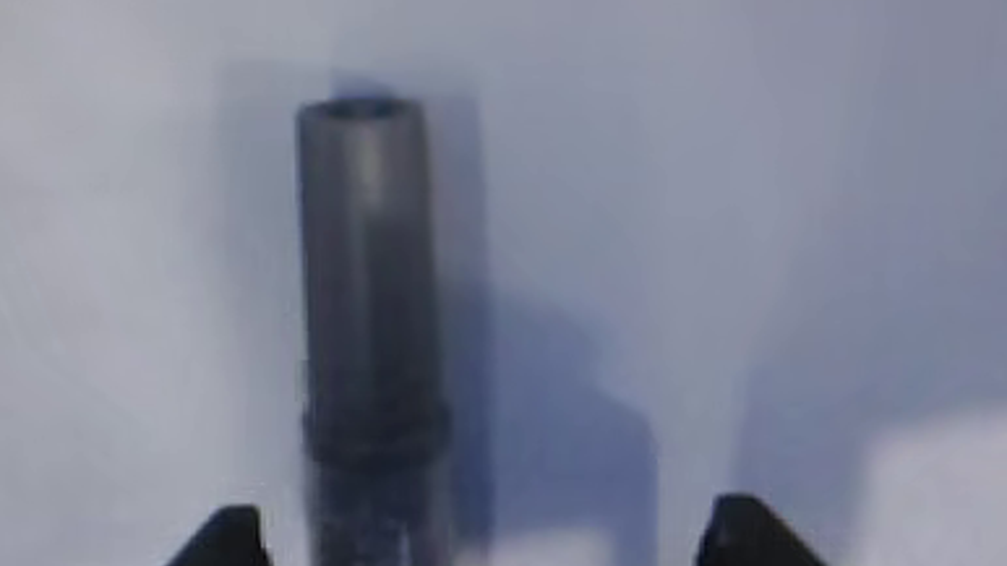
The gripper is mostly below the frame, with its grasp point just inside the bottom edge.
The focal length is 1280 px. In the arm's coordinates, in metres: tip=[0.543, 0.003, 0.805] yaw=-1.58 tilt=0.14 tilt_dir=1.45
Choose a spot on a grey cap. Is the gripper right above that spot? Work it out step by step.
Grey cap: at (371, 280)
Where the gripper would land: (474, 527)
Error right in the image ≈ -0.009 m
Error up in the image ≈ 0.026 m
Image right, in the arm's axes = (cos(yaw), sin(yaw)) = (cos(-1.58), sin(-1.58)) = (-0.009, -1.000)
Image up, in the arm's axes = (-sin(yaw), cos(yaw)) = (1.000, -0.009)
Move = error right × image right + error up × image up = -0.009 × (-0.009, -1.000) + 0.026 × (1.000, -0.009) = (0.026, 0.009) m
New position = tip + move = (0.543, 0.003) + (0.026, 0.009) = (0.569, 0.012) m
Length of the move = √(0.026² + 0.009²) = 0.028 m
Lined up (within 0.02 m)? 0.028 ≥ 0.02, so no
